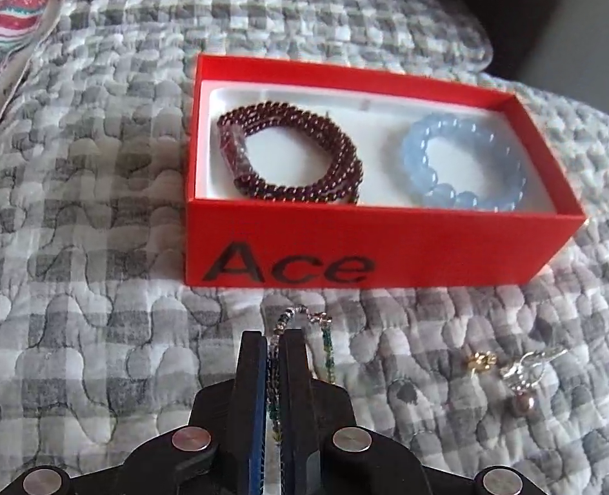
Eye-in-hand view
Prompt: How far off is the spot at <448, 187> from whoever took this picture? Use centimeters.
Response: 21.0

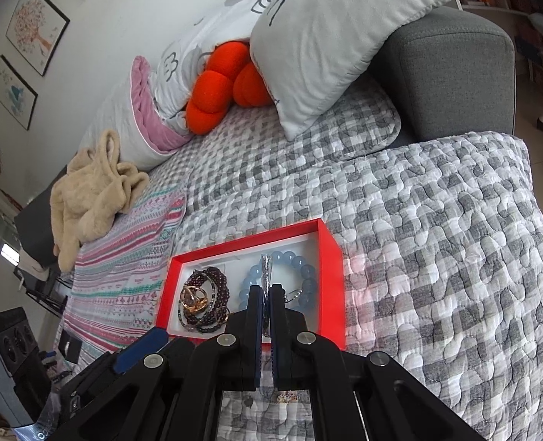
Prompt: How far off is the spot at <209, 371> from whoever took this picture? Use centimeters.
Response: 5.8

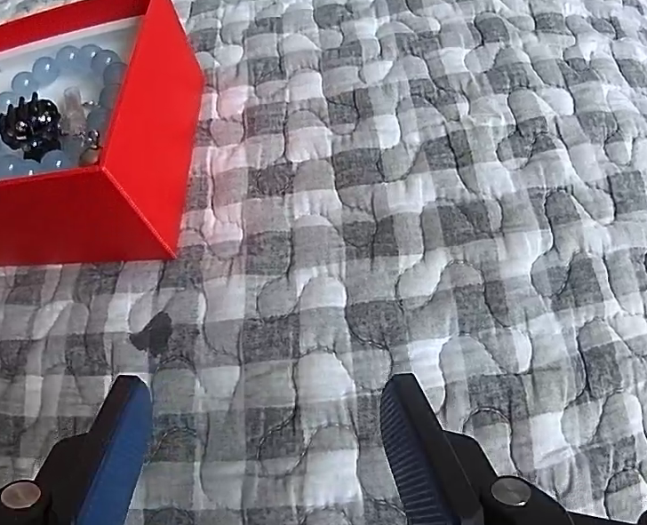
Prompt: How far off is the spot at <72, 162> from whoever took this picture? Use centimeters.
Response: 16.9

